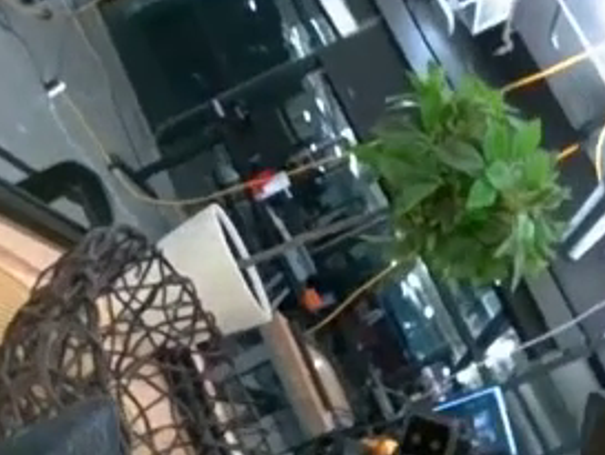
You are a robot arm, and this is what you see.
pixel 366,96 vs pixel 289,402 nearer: Pixel 289,402.
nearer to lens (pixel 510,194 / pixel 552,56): Pixel 510,194.
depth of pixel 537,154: 0.66 m.
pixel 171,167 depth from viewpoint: 5.19 m.
